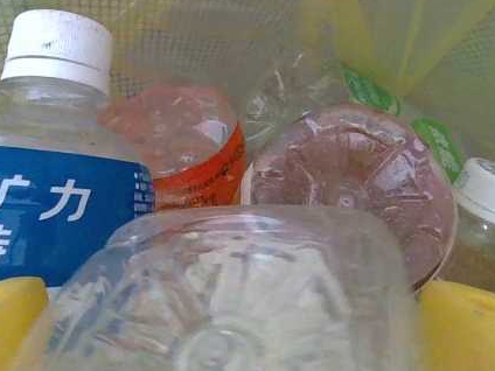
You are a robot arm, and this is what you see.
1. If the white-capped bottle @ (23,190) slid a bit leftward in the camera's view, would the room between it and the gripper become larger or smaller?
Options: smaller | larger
larger
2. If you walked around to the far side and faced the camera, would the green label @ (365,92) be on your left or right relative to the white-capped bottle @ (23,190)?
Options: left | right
left
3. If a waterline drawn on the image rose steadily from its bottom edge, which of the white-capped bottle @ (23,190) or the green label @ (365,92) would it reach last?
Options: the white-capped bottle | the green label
the green label
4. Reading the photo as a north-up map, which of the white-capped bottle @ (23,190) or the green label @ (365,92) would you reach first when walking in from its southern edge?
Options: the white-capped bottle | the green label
the white-capped bottle
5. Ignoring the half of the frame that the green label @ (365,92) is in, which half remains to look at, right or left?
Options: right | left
left
